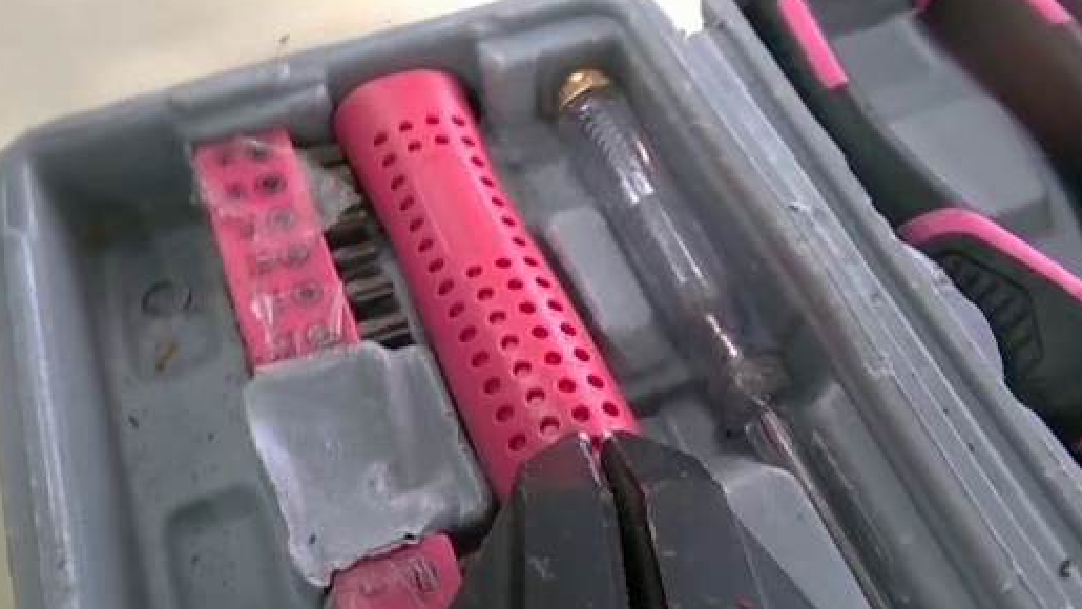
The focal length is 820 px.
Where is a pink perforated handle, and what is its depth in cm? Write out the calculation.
Location: (484, 309)
Endpoints: (415, 302), (532, 240)
Apparent size = sqrt((532 - 415)**2 + (302 - 240)**2) = 132 px
Real size ~ 2.0 cm
Distance = focal length * real size / apparent size = 820 * 2.0 / 132 = 12.4 cm
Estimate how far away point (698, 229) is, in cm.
13.4
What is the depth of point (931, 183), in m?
0.13
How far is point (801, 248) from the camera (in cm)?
12.2
